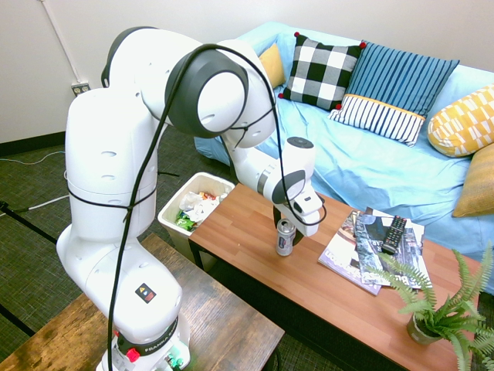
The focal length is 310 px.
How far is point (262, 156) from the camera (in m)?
0.747
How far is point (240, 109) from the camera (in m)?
0.370
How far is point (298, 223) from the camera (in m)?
0.854
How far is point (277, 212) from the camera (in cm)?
95.5
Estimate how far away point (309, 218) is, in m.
0.800
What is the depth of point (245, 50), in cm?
44.2
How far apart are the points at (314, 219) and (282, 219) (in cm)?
18.2
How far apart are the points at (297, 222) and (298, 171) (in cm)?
19.3
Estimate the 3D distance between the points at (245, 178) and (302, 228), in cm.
22.5
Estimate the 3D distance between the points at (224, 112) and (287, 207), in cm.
56.4
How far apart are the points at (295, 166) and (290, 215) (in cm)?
20.4
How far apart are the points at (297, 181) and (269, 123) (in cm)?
22.3
